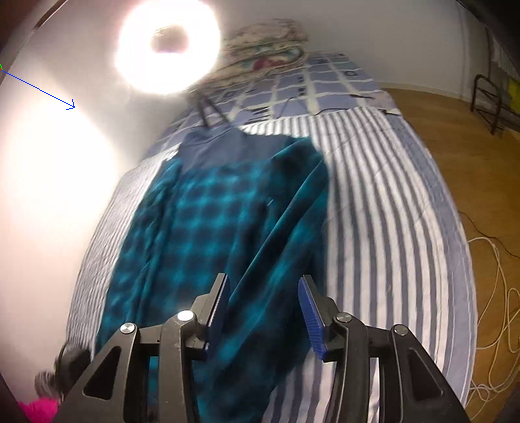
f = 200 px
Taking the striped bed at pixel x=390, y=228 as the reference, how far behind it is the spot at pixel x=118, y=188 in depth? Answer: 15.2 in
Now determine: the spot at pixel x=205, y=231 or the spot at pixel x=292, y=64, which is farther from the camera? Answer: The spot at pixel x=292, y=64
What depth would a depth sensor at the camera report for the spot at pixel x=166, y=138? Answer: 29.6 in
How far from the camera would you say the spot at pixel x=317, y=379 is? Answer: 6.9 in
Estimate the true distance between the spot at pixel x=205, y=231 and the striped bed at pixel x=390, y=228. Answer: 11.9 in
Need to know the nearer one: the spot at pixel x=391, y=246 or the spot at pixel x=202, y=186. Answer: The spot at pixel x=391, y=246
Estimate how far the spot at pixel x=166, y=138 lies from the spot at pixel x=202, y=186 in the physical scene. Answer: 20.8 in
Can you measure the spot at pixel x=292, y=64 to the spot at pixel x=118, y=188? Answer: 39.4 in
